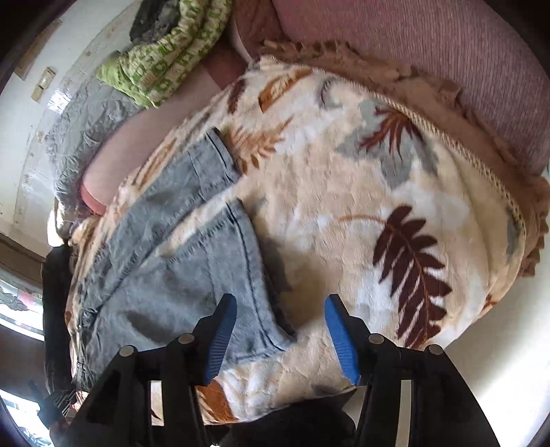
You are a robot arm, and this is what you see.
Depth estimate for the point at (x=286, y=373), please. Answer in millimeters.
157 millimeters
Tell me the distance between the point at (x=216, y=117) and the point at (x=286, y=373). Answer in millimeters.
483 millimeters
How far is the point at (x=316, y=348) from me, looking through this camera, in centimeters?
15.3 centimeters
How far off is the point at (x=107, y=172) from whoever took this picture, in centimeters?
54.7 centimeters
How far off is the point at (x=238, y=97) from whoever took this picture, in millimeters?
403 millimeters
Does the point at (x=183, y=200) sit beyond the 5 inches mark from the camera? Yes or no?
yes
